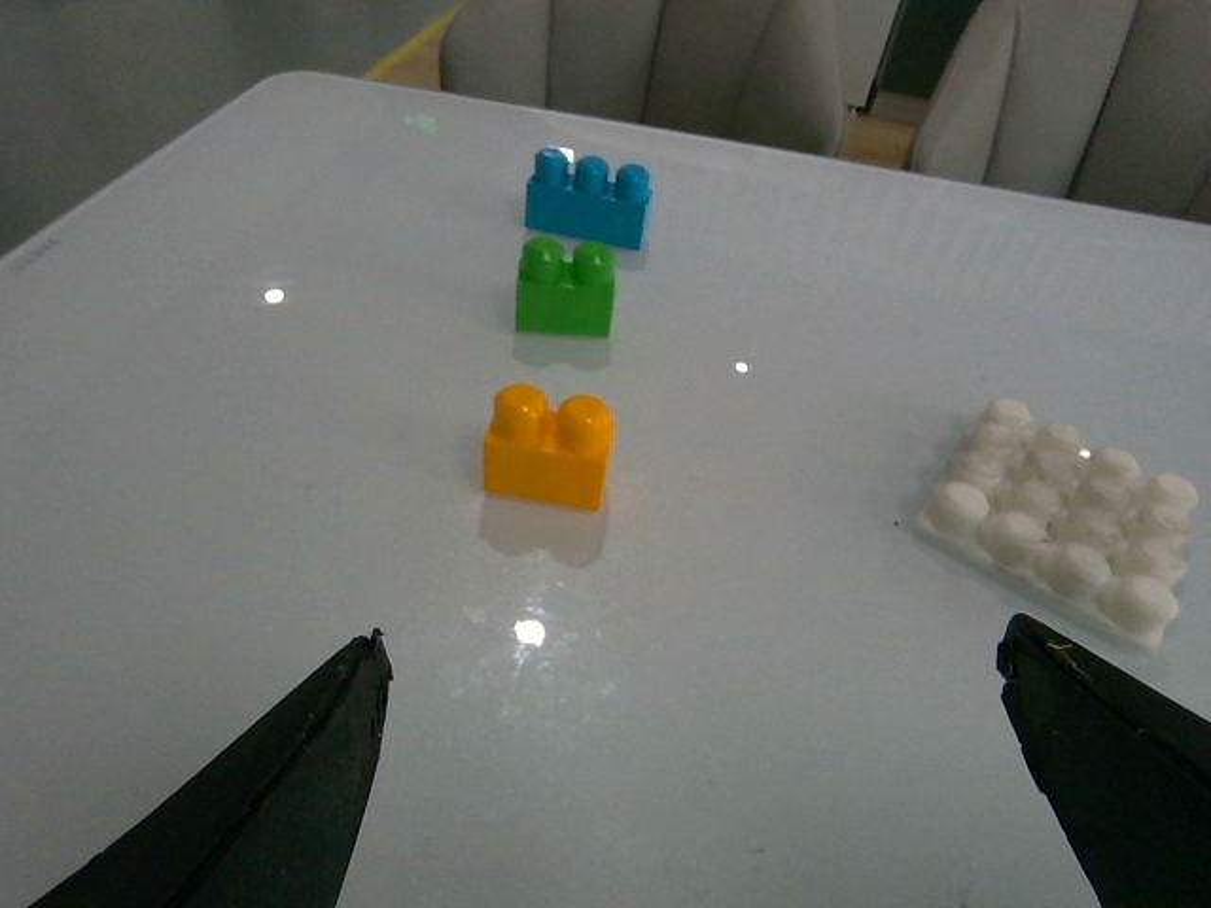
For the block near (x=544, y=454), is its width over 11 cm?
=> nope
